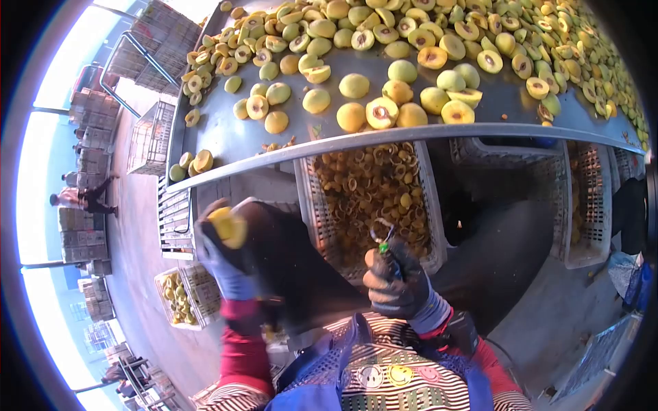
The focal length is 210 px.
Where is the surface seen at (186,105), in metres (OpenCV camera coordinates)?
(-0.576, -0.398, 0.564)

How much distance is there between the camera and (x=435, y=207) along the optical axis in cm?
46.3

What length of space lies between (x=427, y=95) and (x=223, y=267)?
17.47 inches

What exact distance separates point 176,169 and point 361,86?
0.59 meters

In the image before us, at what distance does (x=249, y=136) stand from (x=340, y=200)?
1.172 feet

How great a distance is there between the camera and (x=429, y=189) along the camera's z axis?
18.78 inches

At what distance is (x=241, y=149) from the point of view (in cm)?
48.1

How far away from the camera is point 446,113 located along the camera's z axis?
31.7 cm

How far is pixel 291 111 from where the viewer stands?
0.45 metres

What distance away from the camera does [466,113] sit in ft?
0.95

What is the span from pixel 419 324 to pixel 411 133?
0.30 meters

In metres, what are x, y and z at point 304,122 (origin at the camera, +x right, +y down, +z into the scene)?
(-0.075, -0.196, 0.432)

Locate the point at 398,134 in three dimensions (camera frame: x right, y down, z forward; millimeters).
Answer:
(98, -124, 317)

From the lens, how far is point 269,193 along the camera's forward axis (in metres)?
0.91

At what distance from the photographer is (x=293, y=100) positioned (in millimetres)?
444

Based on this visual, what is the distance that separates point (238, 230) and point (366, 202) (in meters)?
0.45

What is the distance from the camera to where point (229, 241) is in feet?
0.90

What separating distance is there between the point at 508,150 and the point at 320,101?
50.8 cm
